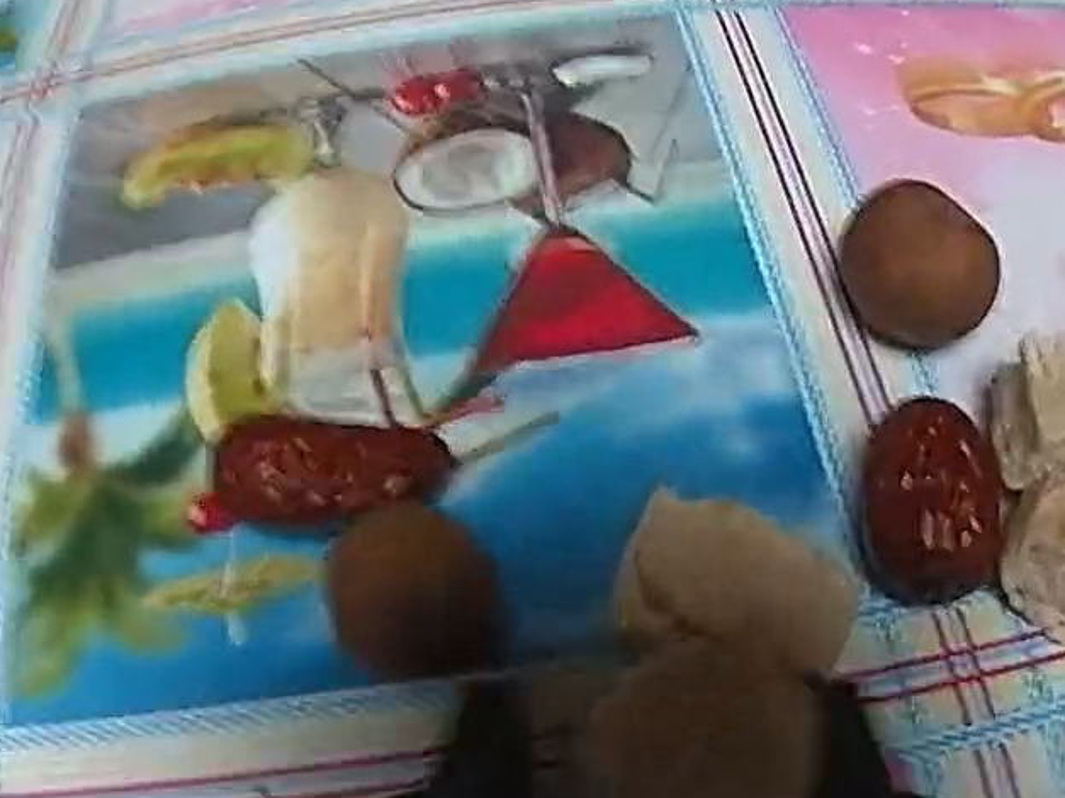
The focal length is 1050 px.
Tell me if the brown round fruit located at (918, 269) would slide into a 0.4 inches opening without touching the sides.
No
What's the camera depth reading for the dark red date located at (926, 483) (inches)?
5 inches
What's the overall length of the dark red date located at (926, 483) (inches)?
1 inch
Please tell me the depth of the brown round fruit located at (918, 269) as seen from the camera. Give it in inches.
6 inches
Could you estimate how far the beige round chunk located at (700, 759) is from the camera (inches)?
4 inches
